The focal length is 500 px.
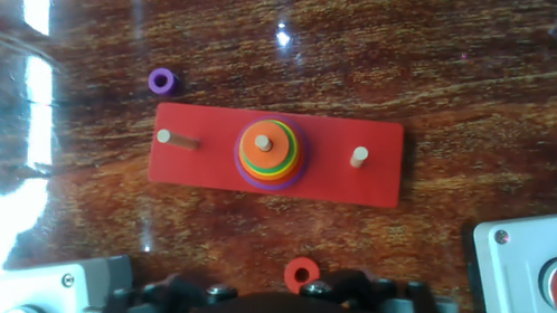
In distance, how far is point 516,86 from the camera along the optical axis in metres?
0.343

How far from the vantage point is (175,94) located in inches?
14.54

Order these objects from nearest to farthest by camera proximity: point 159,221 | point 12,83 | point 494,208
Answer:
point 494,208 < point 159,221 < point 12,83

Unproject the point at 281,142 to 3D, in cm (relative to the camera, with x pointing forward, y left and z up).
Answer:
(30.6, -0.2, 0.9)

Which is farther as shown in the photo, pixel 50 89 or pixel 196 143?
pixel 50 89

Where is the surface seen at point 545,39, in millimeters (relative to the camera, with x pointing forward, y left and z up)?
(344, -182, 80)

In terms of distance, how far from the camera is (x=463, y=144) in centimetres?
34.2

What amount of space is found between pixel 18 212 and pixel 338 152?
236mm

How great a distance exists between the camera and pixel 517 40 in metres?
0.346

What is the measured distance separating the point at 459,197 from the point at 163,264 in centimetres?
20.6

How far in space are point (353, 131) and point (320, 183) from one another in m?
0.042

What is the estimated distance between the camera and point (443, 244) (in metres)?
0.337

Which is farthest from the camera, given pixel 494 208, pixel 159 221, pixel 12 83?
pixel 12 83

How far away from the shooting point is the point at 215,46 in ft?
1.216

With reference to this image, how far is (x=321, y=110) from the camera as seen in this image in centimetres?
35.8

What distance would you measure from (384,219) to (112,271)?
18.1cm

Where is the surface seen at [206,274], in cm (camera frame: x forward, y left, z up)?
(35.2, 5.0, -8.1)

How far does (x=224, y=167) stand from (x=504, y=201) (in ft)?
0.619

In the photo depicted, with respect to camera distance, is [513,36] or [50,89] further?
[50,89]

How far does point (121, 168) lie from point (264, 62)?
12.9 cm

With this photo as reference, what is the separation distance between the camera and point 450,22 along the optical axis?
352 mm

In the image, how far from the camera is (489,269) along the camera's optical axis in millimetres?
277
